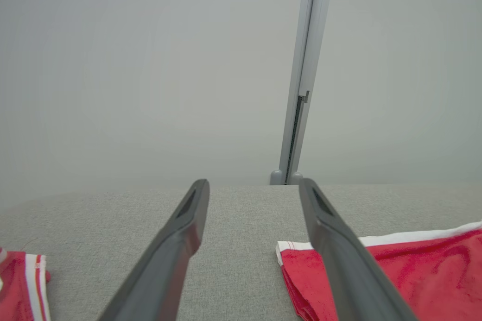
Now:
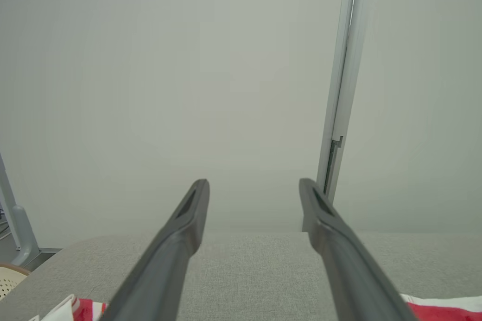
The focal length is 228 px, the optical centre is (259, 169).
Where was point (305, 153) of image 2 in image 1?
[271, 110]
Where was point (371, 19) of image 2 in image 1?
out of view
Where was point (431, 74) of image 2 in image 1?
[398, 26]
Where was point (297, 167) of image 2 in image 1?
[264, 125]
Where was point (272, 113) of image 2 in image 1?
[235, 65]
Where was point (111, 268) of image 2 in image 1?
[55, 225]
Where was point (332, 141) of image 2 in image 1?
[299, 97]
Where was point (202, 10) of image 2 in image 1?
out of view
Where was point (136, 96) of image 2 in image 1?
[80, 43]
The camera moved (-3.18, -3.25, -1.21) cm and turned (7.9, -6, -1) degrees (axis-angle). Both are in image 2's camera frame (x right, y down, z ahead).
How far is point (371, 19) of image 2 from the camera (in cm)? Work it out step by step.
Same point in image 1: out of view, so can't triangulate
Depth by eye ≈ 57.3 cm
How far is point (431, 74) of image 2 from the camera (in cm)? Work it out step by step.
Same point in image 1: (398, 26)
Lens distortion: too large to triangulate
Depth by eye ≈ 61.5 cm
